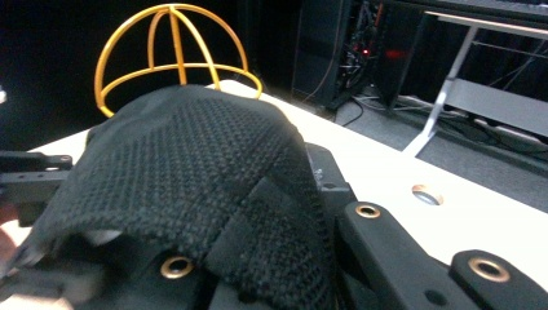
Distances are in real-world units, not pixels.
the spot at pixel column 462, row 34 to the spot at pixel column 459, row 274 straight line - 216.1 cm
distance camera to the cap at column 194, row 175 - 6.0 cm
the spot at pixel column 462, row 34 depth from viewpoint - 172.7 cm
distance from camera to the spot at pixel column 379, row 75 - 199.4 cm
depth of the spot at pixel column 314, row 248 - 6.6 cm
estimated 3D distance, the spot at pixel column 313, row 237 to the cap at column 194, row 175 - 3.2 cm
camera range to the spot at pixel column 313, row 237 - 6.8 cm
